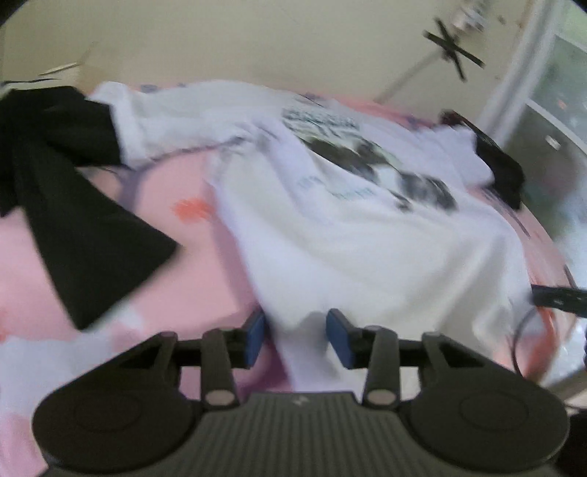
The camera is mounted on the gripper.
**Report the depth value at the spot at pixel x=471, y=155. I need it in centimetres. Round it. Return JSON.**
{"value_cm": 43}

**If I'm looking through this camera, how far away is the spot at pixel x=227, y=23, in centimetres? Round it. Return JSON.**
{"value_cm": 35}

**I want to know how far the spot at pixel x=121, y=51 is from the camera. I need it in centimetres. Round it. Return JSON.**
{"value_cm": 31}

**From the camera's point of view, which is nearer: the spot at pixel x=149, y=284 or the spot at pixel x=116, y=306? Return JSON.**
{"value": "spot at pixel x=116, y=306"}

